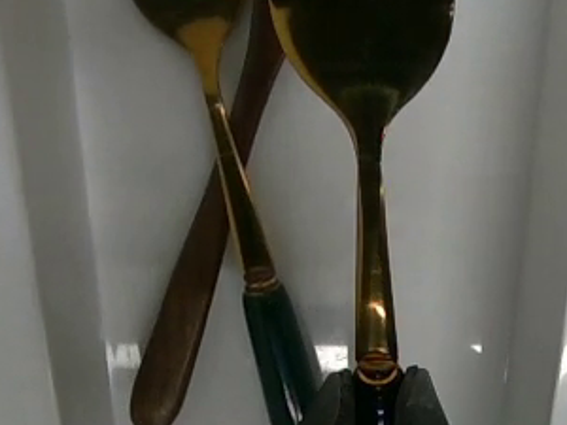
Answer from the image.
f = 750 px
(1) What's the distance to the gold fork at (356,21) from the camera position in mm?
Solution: Approx. 108 millimeters
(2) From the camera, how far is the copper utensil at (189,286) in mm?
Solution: Approx. 172 millimeters
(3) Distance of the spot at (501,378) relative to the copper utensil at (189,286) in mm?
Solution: Approx. 81 millimeters
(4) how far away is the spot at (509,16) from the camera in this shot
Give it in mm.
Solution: Approx. 156 millimeters
